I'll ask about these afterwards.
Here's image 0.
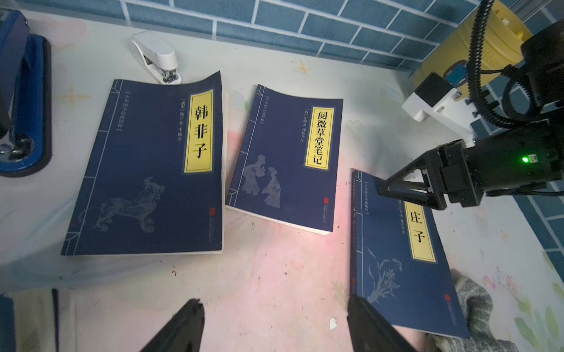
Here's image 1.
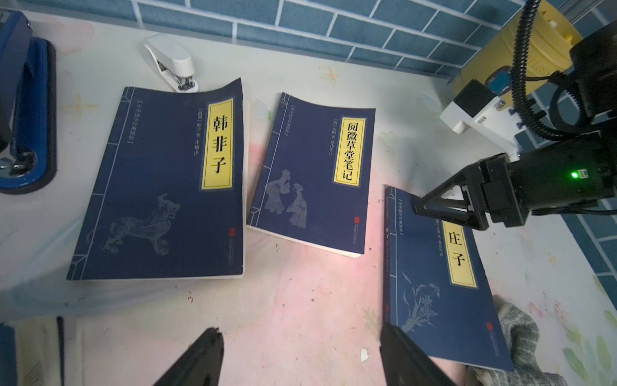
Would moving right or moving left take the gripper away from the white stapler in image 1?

right

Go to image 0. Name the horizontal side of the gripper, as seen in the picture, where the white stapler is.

left

